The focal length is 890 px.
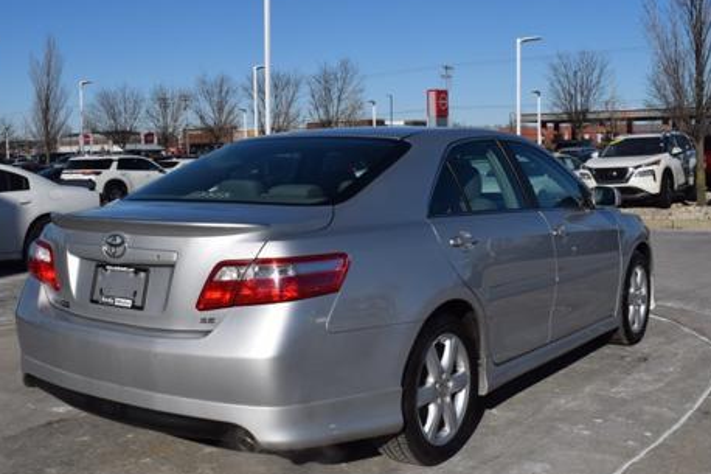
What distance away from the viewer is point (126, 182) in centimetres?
2602

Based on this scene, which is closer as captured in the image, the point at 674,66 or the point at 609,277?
the point at 609,277

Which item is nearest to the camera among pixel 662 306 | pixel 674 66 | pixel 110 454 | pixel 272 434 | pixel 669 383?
pixel 272 434

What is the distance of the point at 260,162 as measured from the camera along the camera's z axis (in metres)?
4.44

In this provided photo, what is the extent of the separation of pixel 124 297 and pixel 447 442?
1.60 metres

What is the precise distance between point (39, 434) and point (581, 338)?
3.16 meters

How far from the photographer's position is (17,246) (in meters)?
10.7

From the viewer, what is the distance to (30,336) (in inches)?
154

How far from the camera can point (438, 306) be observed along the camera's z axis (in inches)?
152

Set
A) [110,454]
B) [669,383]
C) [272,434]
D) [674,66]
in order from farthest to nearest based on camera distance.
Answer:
[674,66] → [669,383] → [110,454] → [272,434]

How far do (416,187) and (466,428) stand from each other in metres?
1.16

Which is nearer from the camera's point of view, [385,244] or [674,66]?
[385,244]

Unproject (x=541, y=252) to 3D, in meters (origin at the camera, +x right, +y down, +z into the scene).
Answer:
(1.00, 0.08, 4.80)

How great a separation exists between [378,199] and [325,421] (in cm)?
102

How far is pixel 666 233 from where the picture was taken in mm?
15252

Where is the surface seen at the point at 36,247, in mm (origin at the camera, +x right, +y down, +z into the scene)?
(-1491, 51, 4093)

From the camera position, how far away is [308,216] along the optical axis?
3.57m

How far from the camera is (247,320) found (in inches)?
130

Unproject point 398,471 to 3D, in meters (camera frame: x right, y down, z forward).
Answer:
(0.19, 1.04, 3.96)

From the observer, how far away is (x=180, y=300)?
134 inches

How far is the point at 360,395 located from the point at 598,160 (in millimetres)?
16763

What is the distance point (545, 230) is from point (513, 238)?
1.44 feet
